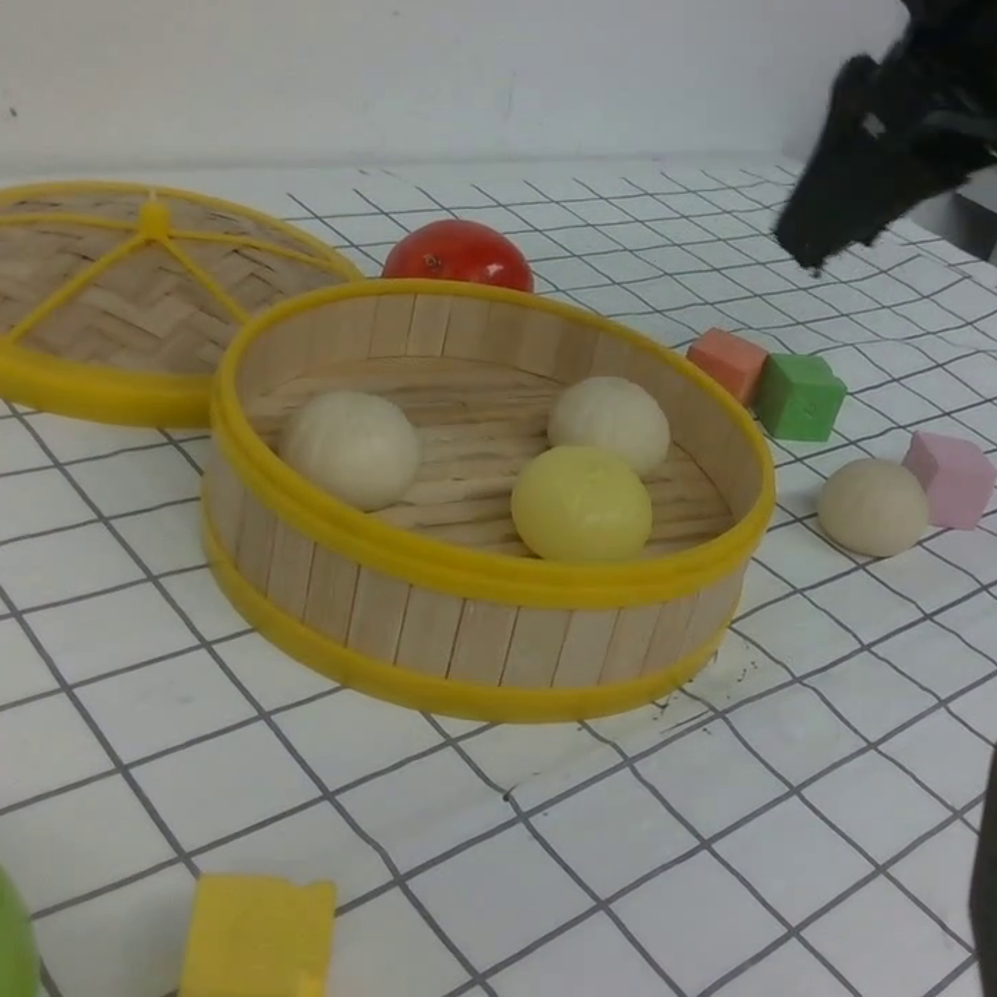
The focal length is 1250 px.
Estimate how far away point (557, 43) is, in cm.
92.2
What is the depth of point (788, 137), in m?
1.166
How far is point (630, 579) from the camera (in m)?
0.421
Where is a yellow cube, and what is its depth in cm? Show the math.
Location: (261, 918)
Edge pixels: (188, 934), (330, 942)
Span in pixels = √((330 − 188)² + (942 − 934)²) = 142 px
True span ≈ 3.3 cm
Distance from the camera = focal length × true span ÷ span in pixels = 1250 × 3.3 ÷ 142 = 29.0 cm
